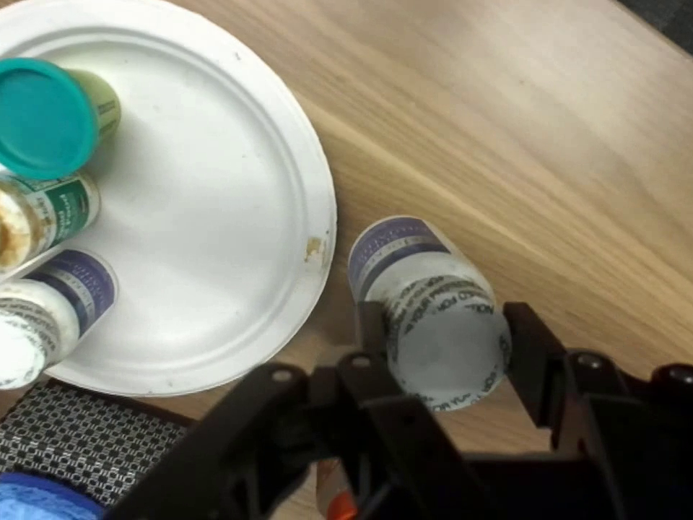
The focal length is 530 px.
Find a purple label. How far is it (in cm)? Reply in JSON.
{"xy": [74, 273], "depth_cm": 27.4}
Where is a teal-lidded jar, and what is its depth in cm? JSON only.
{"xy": [45, 107], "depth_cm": 22.9}
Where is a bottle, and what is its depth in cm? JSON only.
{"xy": [1, 217], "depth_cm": 21.8}
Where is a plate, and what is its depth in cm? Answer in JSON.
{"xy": [212, 232], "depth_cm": 30.4}
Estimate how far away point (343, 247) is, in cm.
31.0
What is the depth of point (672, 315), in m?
0.331
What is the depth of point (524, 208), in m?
0.306
